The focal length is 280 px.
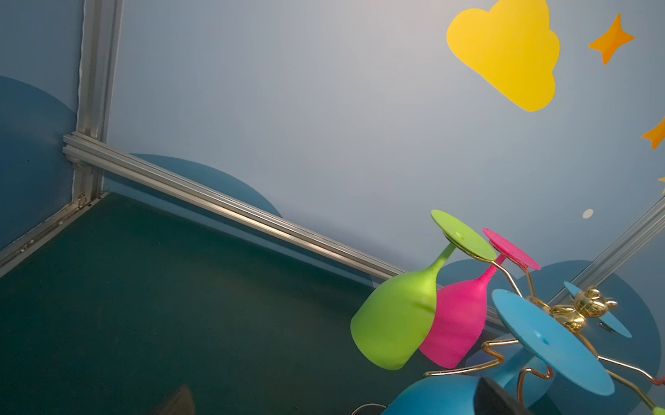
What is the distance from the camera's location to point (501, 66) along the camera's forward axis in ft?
1.705

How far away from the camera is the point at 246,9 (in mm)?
445

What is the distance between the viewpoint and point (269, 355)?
40.7 centimetres

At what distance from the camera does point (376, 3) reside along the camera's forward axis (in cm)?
46.1

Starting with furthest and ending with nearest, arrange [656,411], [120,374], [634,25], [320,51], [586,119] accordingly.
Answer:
[586,119] → [634,25] → [320,51] → [120,374] → [656,411]

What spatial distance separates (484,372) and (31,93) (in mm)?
676

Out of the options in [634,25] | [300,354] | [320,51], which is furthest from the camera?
[634,25]

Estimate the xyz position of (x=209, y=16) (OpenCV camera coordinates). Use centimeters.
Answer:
(-18.4, -26.2, 44.4)

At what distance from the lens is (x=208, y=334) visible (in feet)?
1.268

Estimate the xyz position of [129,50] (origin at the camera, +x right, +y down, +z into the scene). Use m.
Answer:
(-0.309, -0.221, 0.450)

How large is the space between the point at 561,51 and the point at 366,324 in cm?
56.0

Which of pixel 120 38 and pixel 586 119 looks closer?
pixel 120 38

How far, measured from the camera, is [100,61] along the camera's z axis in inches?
17.52

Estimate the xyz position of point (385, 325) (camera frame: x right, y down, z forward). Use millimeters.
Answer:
(59, 124, 301)

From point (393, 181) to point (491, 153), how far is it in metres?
0.207

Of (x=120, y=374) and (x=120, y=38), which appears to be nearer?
(x=120, y=374)

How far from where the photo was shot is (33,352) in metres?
0.280

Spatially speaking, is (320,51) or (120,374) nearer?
(120,374)

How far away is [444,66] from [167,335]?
1.911ft

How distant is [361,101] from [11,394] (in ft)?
1.832

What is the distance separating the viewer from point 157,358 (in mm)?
330

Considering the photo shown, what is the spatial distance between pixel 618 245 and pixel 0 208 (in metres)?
1.222

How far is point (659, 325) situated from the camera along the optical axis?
62.1 cm
